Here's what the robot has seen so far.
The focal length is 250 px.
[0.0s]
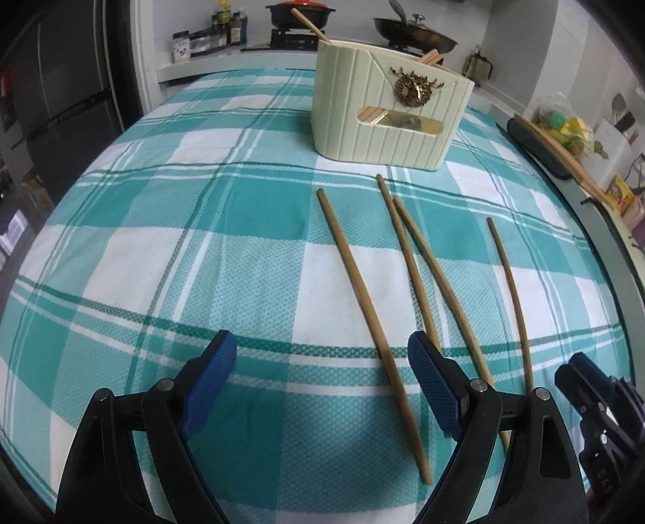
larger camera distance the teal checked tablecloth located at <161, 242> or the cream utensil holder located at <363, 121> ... the cream utensil holder
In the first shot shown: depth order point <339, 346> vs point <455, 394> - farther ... point <339, 346>
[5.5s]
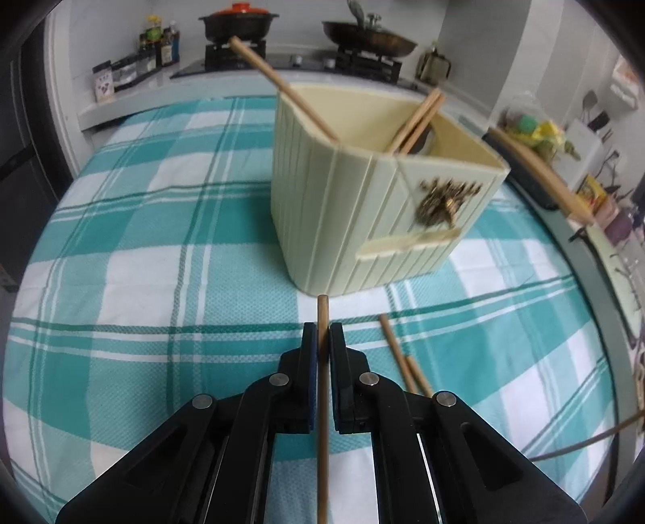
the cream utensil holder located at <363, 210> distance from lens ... 11.9 cm
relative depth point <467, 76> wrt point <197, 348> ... 47.5 cm
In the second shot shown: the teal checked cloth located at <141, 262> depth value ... 18.0 cm
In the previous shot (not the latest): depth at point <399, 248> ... 18.1 cm
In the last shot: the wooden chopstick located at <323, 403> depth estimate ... 10.9 cm
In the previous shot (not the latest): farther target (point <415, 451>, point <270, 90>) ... point <270, 90>
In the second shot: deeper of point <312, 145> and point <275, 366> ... point <275, 366>
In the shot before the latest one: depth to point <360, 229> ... 18.8 cm
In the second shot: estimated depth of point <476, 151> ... 16.3 cm
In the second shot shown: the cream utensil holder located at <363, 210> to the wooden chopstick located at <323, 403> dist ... 9.7 cm
